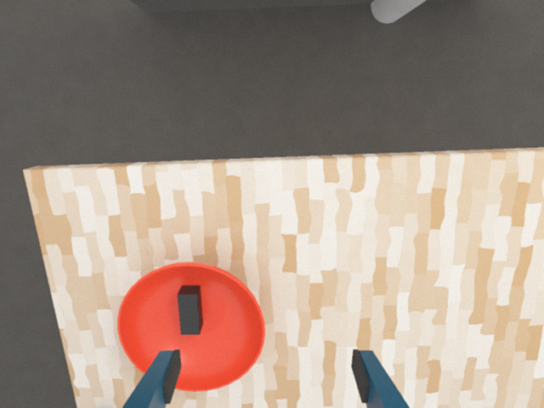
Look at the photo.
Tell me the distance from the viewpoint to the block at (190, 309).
approximately 0.46 metres
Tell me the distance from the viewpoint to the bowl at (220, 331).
approximately 0.49 metres
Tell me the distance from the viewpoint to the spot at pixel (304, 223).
approximately 0.46 metres
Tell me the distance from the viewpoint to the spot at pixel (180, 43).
approximately 0.96 metres
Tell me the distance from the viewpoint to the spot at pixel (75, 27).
approximately 0.95 metres
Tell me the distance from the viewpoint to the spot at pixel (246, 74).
approximately 0.98 metres
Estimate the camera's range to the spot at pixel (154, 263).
approximately 0.47 metres
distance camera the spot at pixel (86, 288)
approximately 0.48 metres
